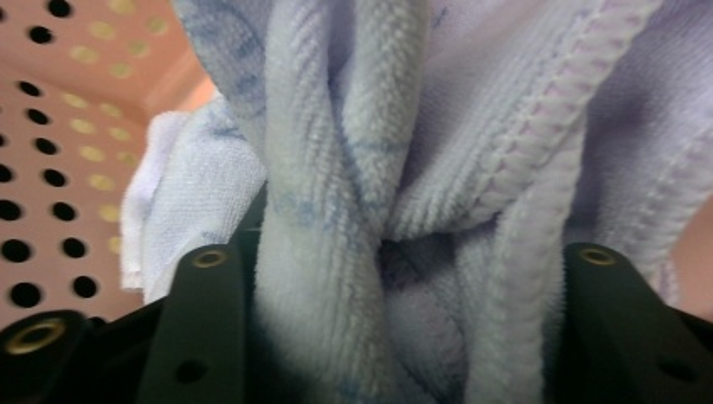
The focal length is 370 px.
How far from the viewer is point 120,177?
0.518 feet

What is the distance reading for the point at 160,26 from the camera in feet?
0.547

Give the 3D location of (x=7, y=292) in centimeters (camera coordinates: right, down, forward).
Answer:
(-10.0, 2.6, 10.4)

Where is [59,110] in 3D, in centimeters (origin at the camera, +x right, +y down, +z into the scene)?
(-12.6, -3.9, 15.3)

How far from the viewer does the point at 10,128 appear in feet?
0.435

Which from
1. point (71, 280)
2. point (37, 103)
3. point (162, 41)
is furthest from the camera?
point (162, 41)

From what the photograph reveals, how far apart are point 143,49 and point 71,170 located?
68 mm

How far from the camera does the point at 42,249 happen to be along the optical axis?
0.117m

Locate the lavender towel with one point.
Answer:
(438,169)

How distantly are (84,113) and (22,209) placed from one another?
0.061 metres

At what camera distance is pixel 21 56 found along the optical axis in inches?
5.84

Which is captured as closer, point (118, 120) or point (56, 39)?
point (56, 39)

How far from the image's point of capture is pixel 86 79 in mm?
168

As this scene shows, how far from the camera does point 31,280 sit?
110 millimetres

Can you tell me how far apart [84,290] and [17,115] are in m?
0.076

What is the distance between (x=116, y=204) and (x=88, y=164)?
21 mm

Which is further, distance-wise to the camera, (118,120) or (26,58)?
(118,120)

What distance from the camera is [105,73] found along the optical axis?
171mm
